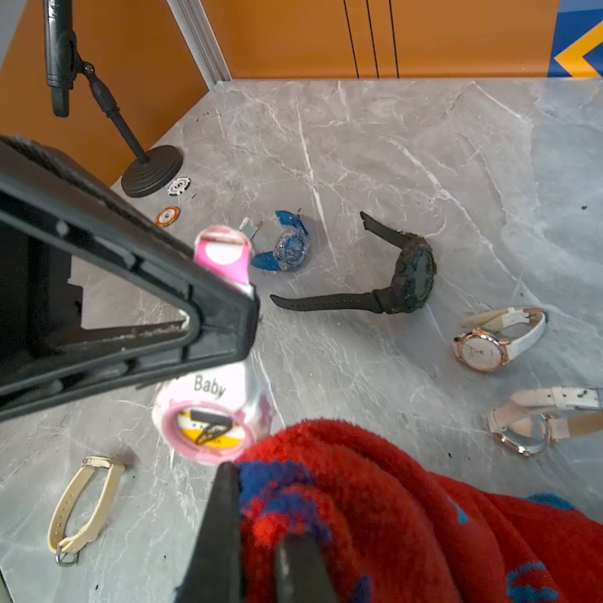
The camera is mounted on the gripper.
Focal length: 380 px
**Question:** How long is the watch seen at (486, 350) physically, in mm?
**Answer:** About 71 mm

